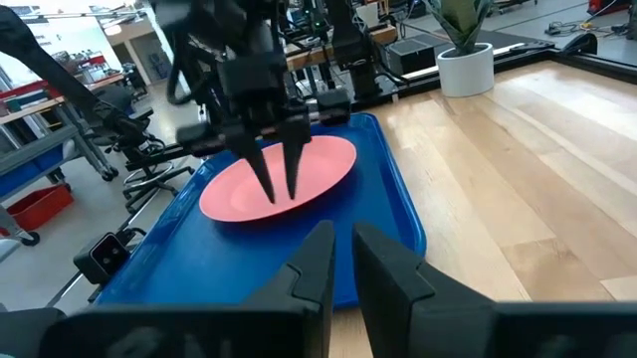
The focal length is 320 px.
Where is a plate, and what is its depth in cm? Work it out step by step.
Position in the image: (233, 200)
Opposite edges: (201, 209), (354, 148)
Size in pixels = sqrt((354 - 201)^2 + (209 - 148)^2) = 165 px
Real size: about 25.2 cm
Depth = focal length * real size / size in pixels = 320 * 25.2 / 165 = 48.9 cm
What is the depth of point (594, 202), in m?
0.30
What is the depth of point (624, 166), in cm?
32.5
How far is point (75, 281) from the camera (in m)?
2.20
